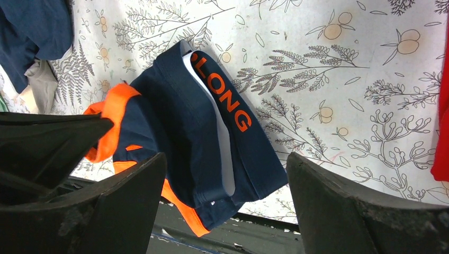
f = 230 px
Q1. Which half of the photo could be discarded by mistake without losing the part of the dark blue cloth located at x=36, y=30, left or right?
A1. right

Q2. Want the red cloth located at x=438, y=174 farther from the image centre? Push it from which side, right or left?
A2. left

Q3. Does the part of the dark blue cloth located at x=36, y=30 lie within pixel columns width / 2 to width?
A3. no

